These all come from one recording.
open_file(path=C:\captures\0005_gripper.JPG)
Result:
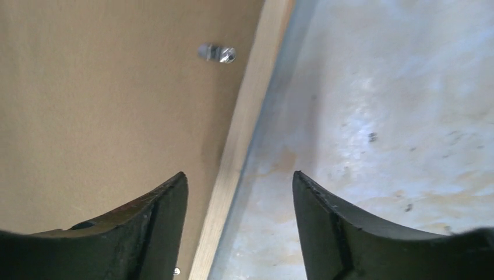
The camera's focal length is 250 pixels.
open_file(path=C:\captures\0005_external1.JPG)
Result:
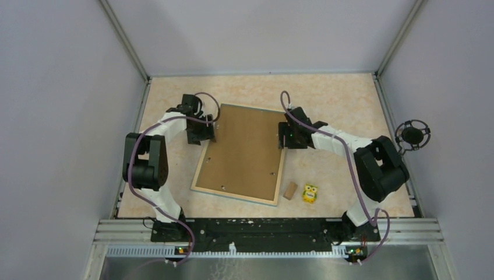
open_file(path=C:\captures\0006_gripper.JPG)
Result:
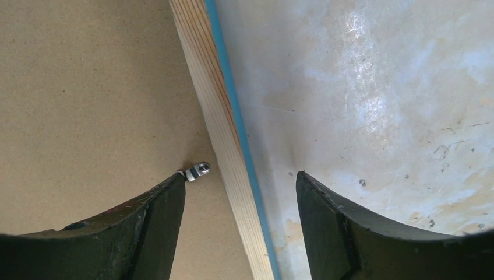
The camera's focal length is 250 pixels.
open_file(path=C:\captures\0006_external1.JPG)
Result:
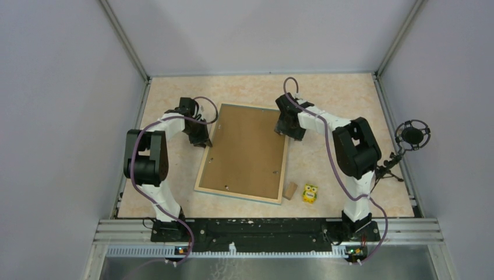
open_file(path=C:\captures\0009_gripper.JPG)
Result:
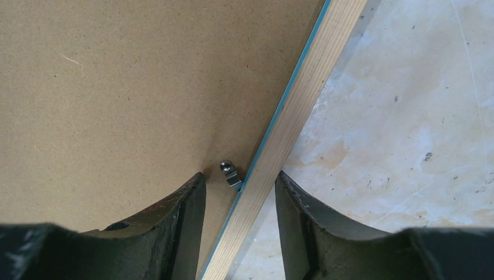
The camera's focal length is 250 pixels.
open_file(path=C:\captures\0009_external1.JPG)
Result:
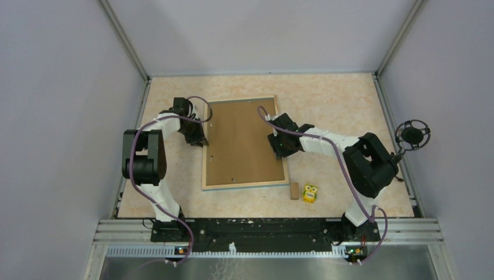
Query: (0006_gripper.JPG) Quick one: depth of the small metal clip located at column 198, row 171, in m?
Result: ~0.16 metres
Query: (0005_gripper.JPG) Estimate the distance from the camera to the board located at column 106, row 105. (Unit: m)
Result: ~0.18 metres
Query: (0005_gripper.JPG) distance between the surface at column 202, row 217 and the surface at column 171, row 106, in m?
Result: ~0.09 metres
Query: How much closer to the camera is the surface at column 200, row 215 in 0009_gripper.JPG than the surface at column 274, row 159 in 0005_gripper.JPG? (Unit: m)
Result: 0.04 metres
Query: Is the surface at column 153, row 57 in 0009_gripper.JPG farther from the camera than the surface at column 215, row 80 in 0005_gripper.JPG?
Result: No
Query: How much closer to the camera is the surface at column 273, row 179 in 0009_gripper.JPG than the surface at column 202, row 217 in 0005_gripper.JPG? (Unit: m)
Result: 0.05 metres
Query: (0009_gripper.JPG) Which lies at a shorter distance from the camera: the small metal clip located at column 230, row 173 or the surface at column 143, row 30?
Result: The surface at column 143, row 30
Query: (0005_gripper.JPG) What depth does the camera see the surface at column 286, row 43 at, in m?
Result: ~0.15 metres
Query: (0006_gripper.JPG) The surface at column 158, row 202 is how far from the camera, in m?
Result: ~0.10 metres
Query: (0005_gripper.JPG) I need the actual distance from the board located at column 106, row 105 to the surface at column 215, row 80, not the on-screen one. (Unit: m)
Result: ~0.09 metres
